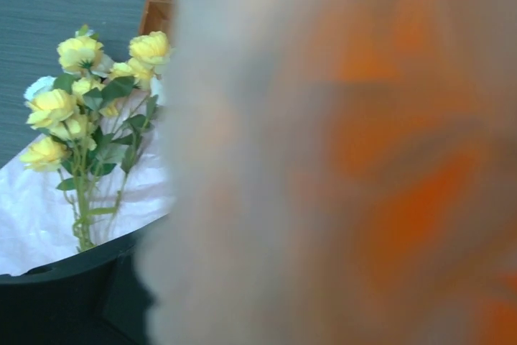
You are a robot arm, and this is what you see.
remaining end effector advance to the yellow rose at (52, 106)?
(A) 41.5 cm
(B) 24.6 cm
B
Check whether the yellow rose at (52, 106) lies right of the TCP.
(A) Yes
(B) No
B
